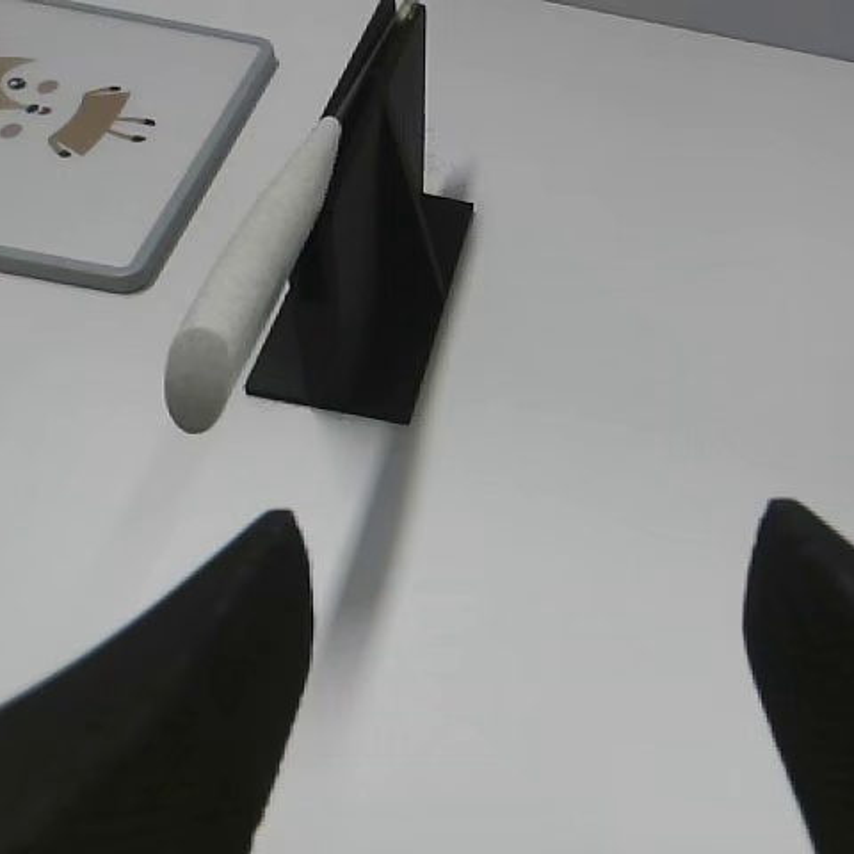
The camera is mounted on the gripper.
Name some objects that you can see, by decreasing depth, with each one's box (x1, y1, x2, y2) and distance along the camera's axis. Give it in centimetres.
black metal bookend: [246, 2, 473, 423], 38.9 cm
white foam roller: [164, 117, 342, 434], 24.5 cm

